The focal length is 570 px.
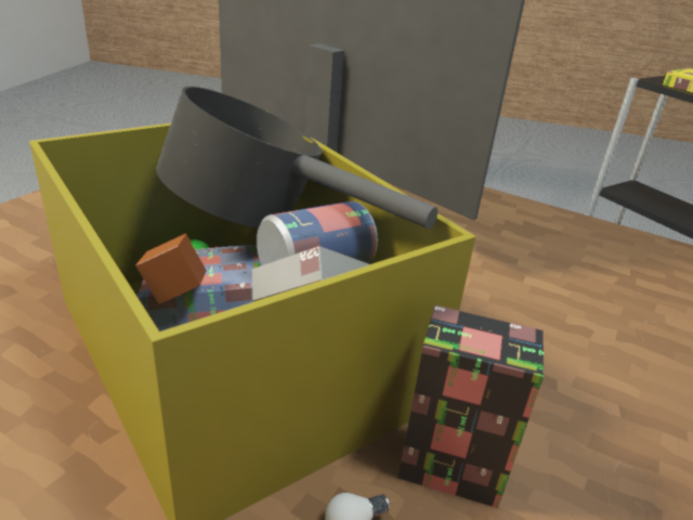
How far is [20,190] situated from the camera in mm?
2418

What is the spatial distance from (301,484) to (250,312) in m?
0.223

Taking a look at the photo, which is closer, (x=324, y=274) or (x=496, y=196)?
(x=324, y=274)

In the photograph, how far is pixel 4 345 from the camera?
0.671m

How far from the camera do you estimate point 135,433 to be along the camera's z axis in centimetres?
52.5

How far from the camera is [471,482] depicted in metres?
0.526

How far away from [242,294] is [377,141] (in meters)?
0.421

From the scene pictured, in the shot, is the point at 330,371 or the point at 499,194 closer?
the point at 330,371

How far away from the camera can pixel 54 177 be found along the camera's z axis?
0.562 meters

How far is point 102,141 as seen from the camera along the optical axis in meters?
0.676

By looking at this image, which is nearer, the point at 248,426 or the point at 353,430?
the point at 248,426

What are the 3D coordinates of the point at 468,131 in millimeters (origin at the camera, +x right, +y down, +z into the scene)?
(167, -176, 782)

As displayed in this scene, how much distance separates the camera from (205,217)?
0.807 meters

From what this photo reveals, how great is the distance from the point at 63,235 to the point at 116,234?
0.145 meters

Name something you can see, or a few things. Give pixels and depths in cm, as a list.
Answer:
- pot (256, 167): 59.3 cm
- box (471, 404): 48.1 cm
- bulb (356, 507): 48.5 cm
- monitor (381, 82): 86.0 cm

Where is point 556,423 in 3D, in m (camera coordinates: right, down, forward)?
(0.233, 0.181, 0.632)

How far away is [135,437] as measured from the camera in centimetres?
53.0

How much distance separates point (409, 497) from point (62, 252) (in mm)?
458
